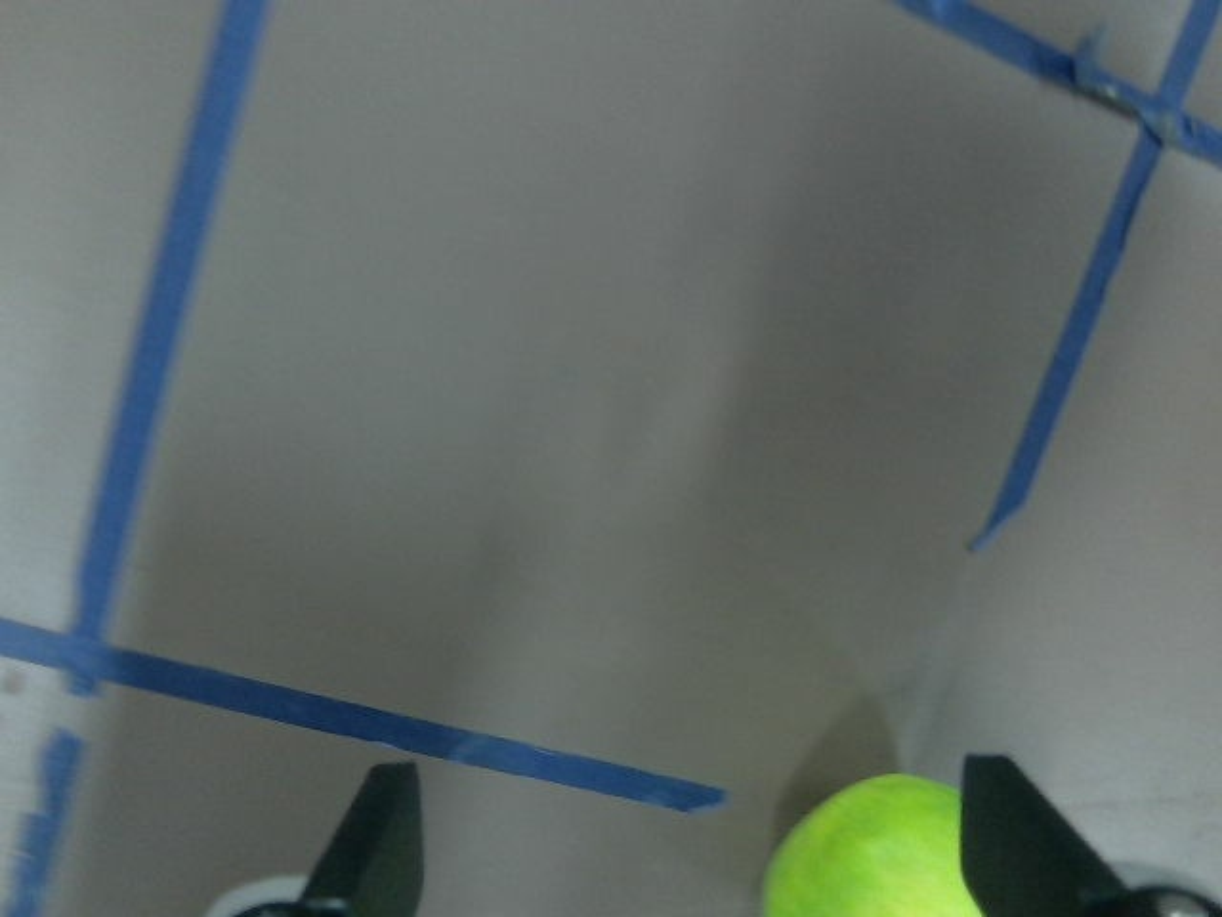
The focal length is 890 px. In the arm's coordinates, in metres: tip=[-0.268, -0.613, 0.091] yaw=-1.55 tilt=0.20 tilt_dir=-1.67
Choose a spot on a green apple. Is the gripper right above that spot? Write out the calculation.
Green apple: at (879, 856)
Spot straight below the gripper: (593, 615)
Gap right in the picture ≈ 0.079 m
Gap up in the picture ≈ -0.072 m
Picture right, in the arm's axes = (cos(yaw), sin(yaw)) = (cos(-1.55), sin(-1.55)) = (0.021, -1.000)
Picture up, in the arm's axes = (-sin(yaw), cos(yaw)) = (1.000, 0.021)
Move = gap right · picture right + gap up · picture up = 0.079 · (0.021, -1.000) + (-0.072) · (1.000, 0.021) = (-0.070, -0.081) m
Goal = tip + move = (-0.268, -0.613) + (-0.070, -0.081) = (-0.338, -0.694) m
Length of the move = √((-0.070)² + (-0.081)²) = 0.107 m
Lined up (within 0.02 m)? 0.107 ≥ 0.02, so no
